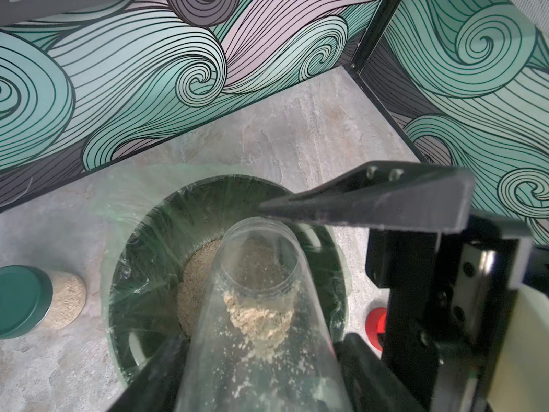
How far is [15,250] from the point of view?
0.376 meters

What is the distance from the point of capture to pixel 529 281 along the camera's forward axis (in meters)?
0.100

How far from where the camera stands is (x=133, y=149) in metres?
0.494

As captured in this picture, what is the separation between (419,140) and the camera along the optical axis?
0.659 metres

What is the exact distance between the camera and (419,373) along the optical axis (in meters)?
0.117

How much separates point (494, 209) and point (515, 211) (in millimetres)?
39

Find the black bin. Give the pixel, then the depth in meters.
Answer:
(157, 220), 0.207 meters

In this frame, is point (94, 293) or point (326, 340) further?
point (94, 293)

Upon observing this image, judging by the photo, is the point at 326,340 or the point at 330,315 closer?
the point at 326,340

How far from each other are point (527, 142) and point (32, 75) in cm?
86.7

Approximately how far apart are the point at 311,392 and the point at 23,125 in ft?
1.687

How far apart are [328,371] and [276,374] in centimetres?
1.7

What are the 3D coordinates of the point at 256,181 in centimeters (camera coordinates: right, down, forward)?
(-1.9, -2.3, 23.1)

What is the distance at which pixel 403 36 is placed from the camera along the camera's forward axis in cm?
58.0

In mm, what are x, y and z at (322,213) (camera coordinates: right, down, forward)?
(21, 3, 102)

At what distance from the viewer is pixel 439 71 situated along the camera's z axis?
0.558m

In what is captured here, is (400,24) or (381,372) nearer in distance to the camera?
(381,372)

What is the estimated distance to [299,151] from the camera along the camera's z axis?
0.543m
